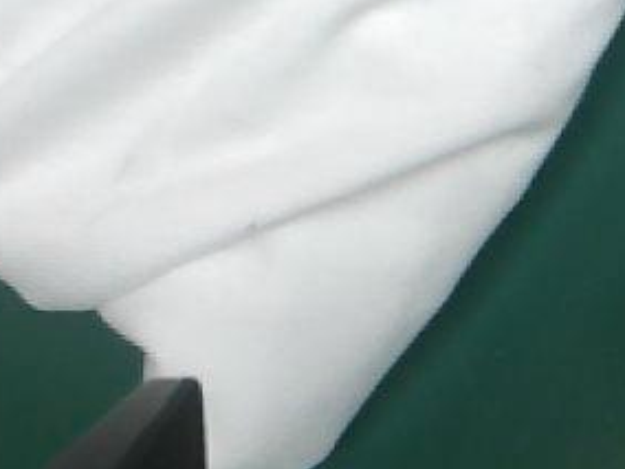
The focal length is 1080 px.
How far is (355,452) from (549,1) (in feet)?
0.327

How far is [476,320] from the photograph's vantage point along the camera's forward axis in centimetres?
21.3

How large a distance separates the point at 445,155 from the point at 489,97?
0.014 meters

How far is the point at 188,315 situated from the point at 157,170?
31 millimetres

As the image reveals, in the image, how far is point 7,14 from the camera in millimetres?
243

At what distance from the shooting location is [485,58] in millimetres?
198

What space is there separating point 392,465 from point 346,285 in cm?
4.1

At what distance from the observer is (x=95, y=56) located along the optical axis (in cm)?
22.7

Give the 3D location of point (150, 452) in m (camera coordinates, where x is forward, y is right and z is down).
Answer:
(0.103, -0.015, 0.020)

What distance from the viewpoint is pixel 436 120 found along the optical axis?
0.202m

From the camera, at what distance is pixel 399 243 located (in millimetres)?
206

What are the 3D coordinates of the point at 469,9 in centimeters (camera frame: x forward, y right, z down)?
(19.9, 2.9, -4.2)

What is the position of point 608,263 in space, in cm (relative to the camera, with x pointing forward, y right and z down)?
(19.9, 5.5, 0.5)

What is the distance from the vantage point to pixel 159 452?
0.105m

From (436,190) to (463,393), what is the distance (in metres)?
0.042

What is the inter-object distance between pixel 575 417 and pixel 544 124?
2.18 inches

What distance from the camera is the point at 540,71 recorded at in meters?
0.197

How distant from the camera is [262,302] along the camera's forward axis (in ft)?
0.701
